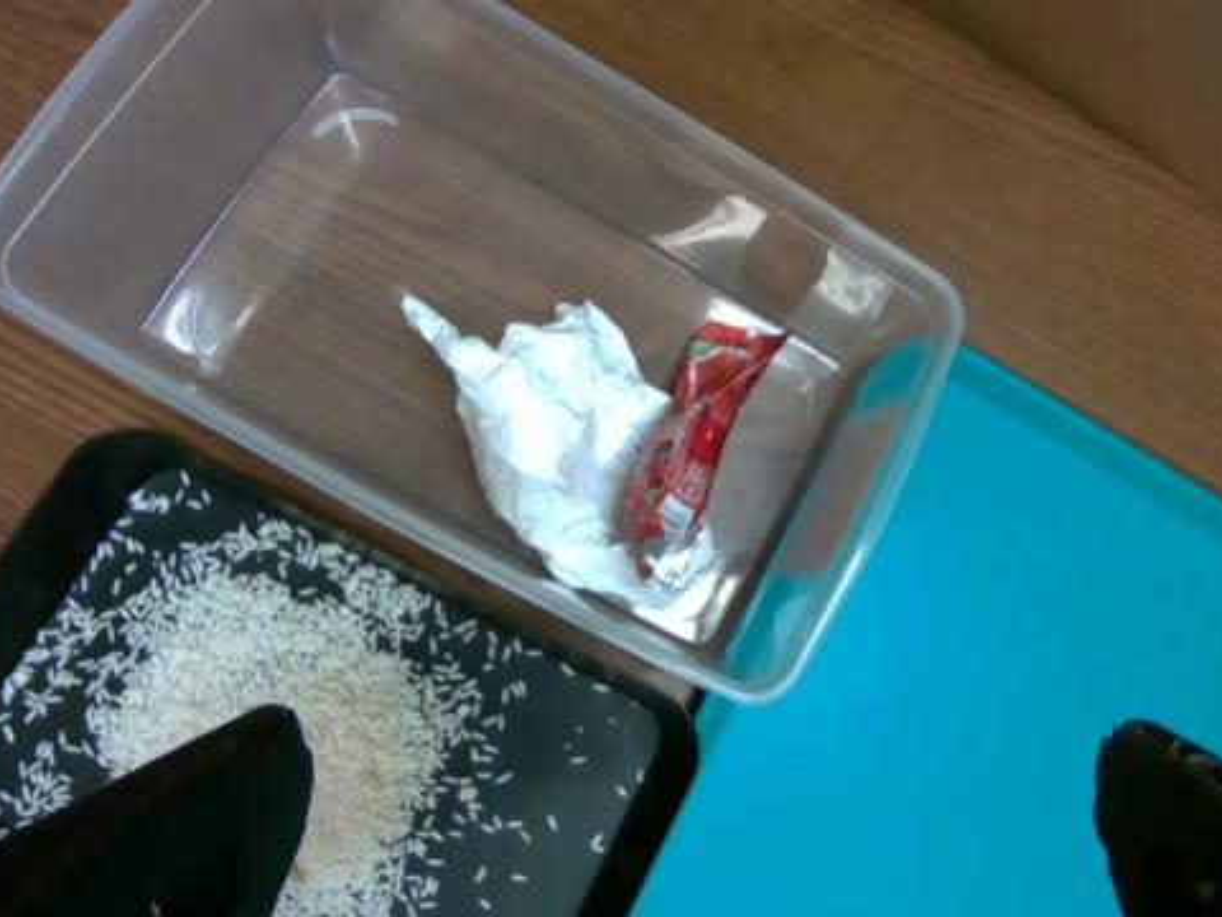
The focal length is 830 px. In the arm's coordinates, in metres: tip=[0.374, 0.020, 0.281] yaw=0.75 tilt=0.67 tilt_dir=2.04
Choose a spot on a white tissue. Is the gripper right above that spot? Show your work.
White tissue: at (561, 408)
Spot straight below the gripper: (564, 650)
Offset right in the picture ≈ -0.008 m
Offset up in the picture ≈ 0.100 m
Picture right, in the arm's axes = (cos(yaw), sin(yaw)) = (cos(0.75), sin(0.75)) = (0.732, 0.682)
Picture up, in the arm's axes = (-sin(yaw), cos(yaw)) = (-0.682, 0.732)
Move = offset right * picture right + offset up * picture up = -0.008 * (0.732, 0.682) + 0.100 * (-0.682, 0.732) = (-0.074, 0.068) m
New position = tip + move = (0.374, 0.020) + (-0.074, 0.068) = (0.300, 0.088) m
Distance to move = sqrt((-0.074)^2 + 0.068^2) = 0.100 m
Lined up (within 0.02 m)? 0.100 >= 0.02, so no
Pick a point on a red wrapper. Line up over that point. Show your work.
Red wrapper: at (731, 352)
Spot straight below the gripper: (564, 650)
Offset right in the picture ≈ 0.071 m
Offset up in the picture ≈ 0.138 m
Picture right, in the arm's axes = (cos(yaw), sin(yaw)) = (cos(0.75), sin(0.75)) = (0.732, 0.682)
Picture up, in the arm's axes = (-sin(yaw), cos(yaw)) = (-0.682, 0.732)
Move = offset right * picture right + offset up * picture up = 0.071 * (0.732, 0.682) + 0.138 * (-0.682, 0.732) = (-0.042, 0.149) m
New position = tip + move = (0.374, 0.020) + (-0.042, 0.149) = (0.332, 0.169) m
Distance to move = sqrt((-0.042)^2 + 0.149^2) = 0.155 m
Lined up to begin with (within 0.02 m)? 0.155 >= 0.02, so no
